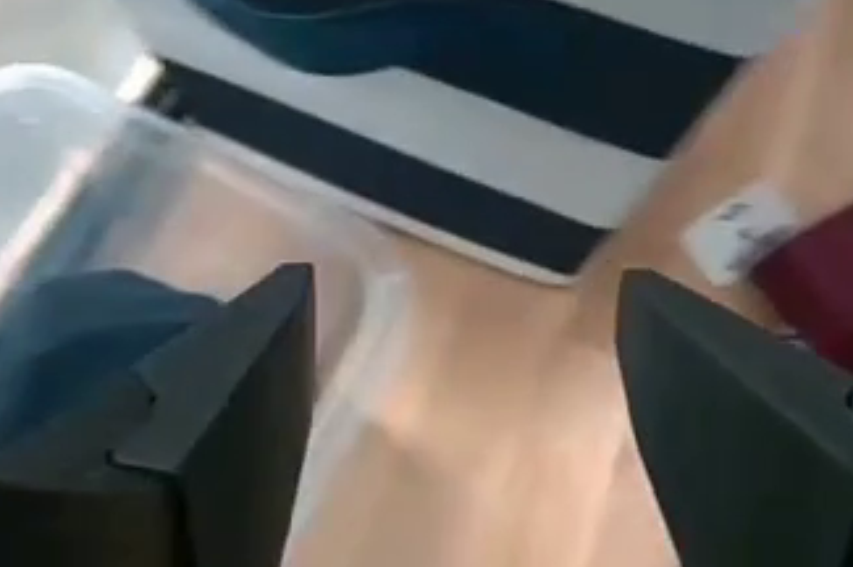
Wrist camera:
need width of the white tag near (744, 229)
3.3 cm.
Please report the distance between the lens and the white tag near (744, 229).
44.7 cm.
